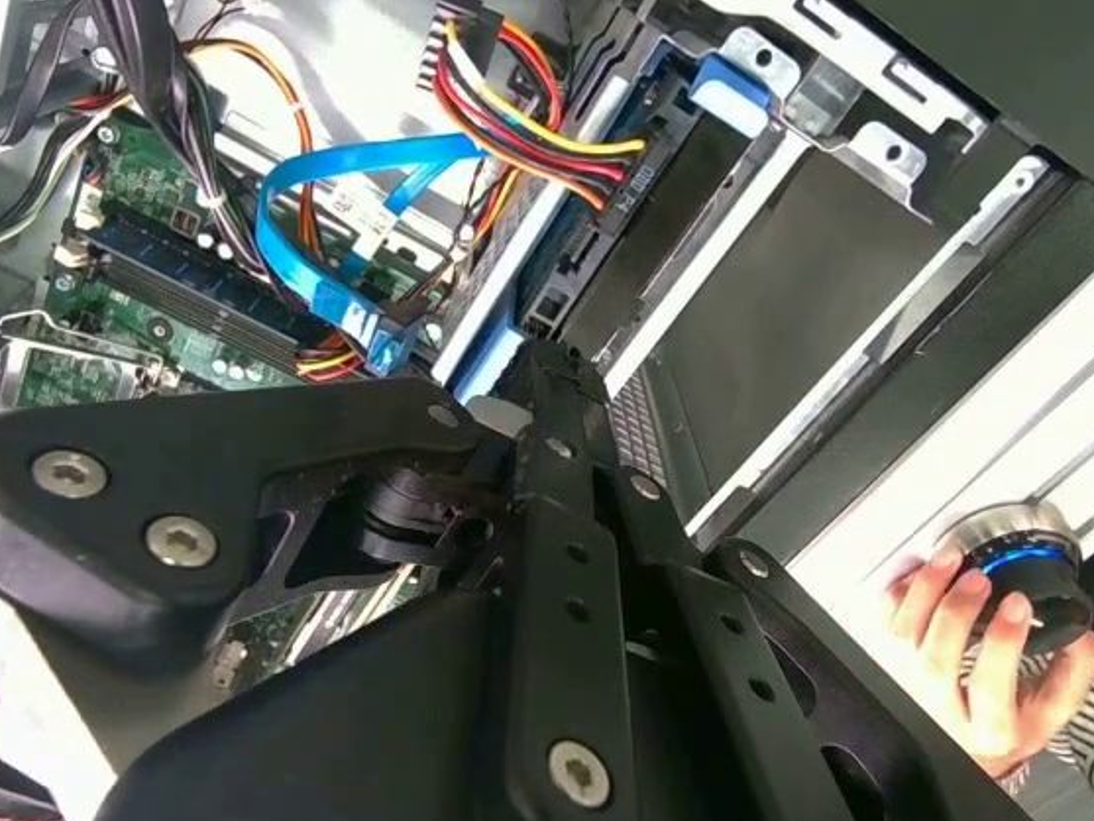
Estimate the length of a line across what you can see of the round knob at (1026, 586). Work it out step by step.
Actual size ≈ 7.6 cm
Edge pixels: (989, 505), (1055, 648)
Apparent size = √((1055 − 989)² + (648 − 505)²) = 157 px
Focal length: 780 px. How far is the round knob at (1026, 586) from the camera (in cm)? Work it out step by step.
Distance = focal length × actual size ÷ apparent size = 780 × 7.6 ÷ 157 = 37.8 cm
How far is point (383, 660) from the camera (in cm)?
7.3
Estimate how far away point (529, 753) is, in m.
0.062
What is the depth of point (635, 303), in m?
0.193
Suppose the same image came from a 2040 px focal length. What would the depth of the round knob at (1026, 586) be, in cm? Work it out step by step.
Distance = focal length × actual size ÷ apparent size = 2040 × 7.6 ÷ 157 = 98.8 cm
